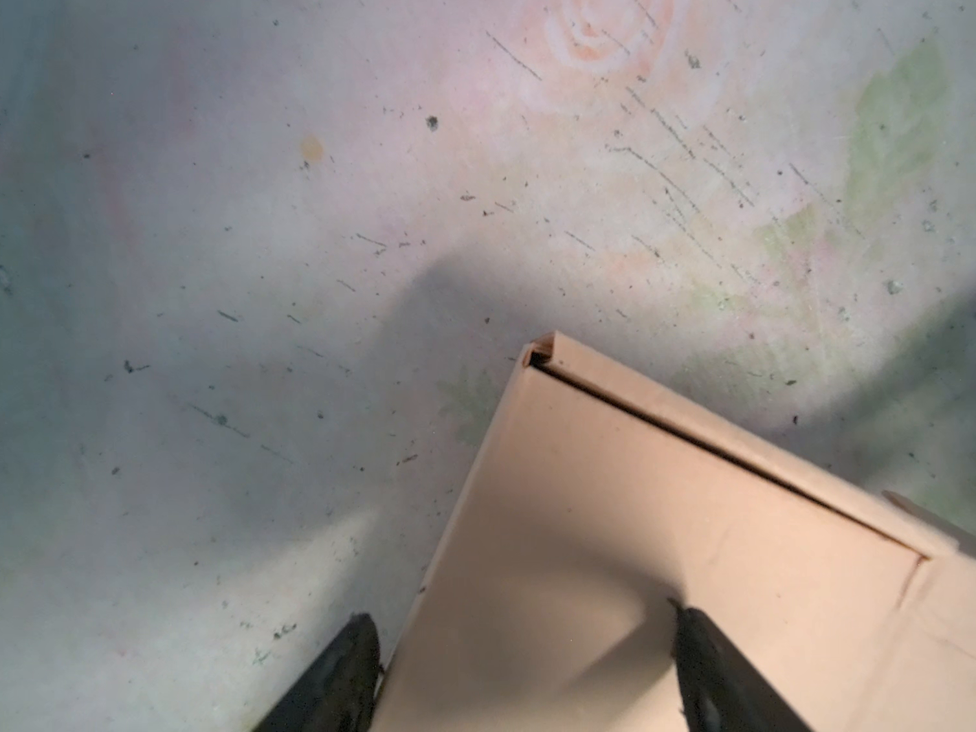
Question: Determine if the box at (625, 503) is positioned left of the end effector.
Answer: no

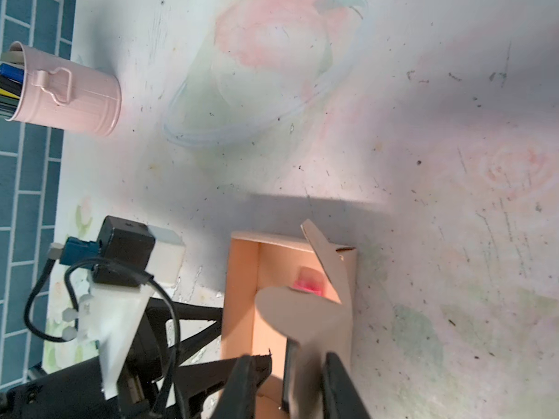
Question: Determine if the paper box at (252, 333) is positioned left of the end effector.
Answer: yes

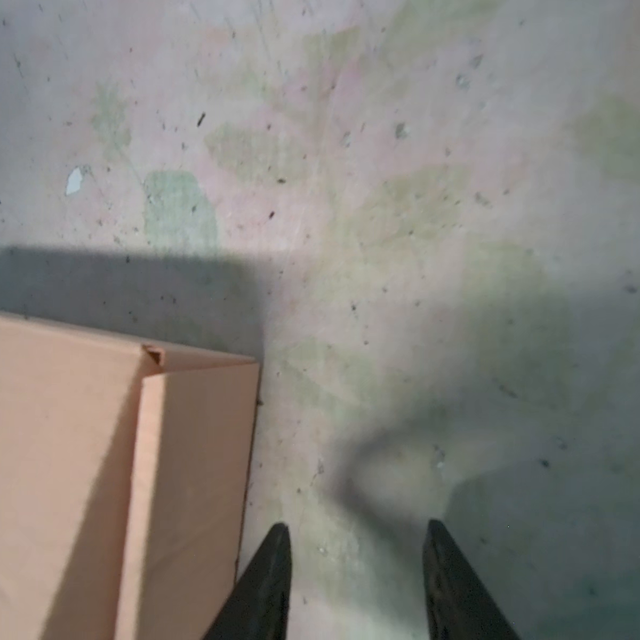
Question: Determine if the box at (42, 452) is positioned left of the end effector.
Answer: yes

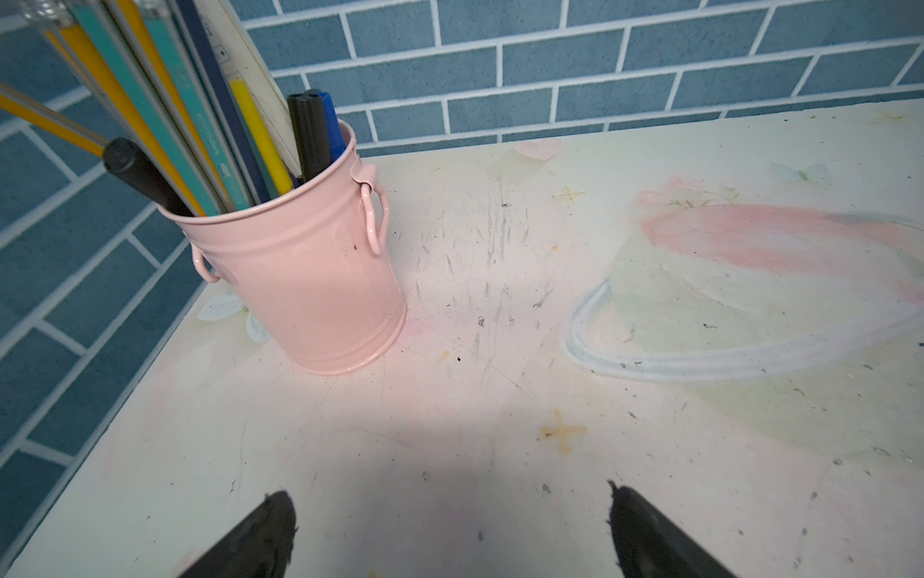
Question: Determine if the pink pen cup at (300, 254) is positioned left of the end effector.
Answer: yes

